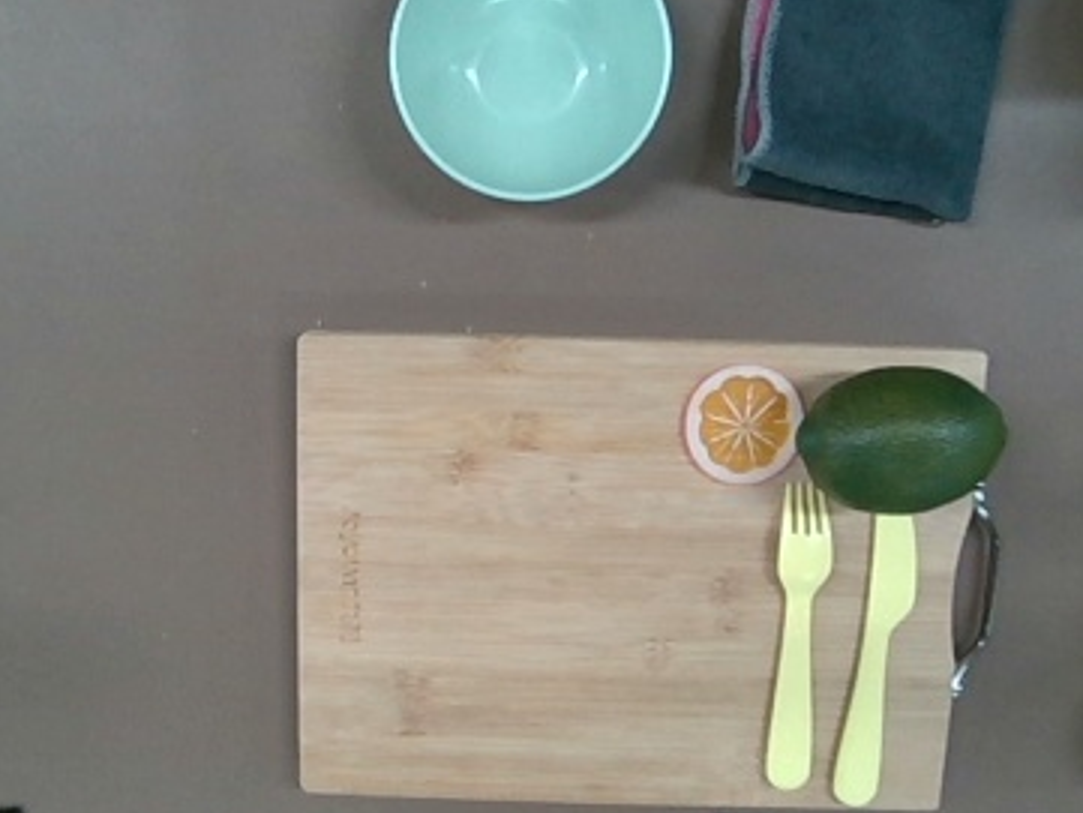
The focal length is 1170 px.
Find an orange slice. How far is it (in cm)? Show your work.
Location: (745, 409)
Edges: (742, 367), (742, 484)
Apparent span = 484 − 367 = 117 px
Physical span ≈ 5.6 cm
Depth = focal length × physical span / apparent span = 1170 × 5.6 / 117 = 56.0 cm
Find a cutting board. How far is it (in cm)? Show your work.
Location: (541, 610)
Edges: (630, 803), (642, 344)
Apparent span = √((642 − 630)² + (803 − 344)²) = 459 px
Physical span ≈ 23.6 cm
Depth = focal length × physical span / apparent span = 1170 × 23.6 / 459 = 60.2 cm
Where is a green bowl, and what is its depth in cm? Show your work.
Location: (532, 25)
Edges: (391, 55), (670, 55)
Apparent span = 670 − 391 = 279 px
Physical span ≈ 12.0 cm
Depth = focal length × physical span / apparent span = 1170 × 12.0 / 279 = 50.3 cm
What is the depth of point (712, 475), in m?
0.56
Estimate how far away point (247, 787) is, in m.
0.61
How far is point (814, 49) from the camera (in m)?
0.52
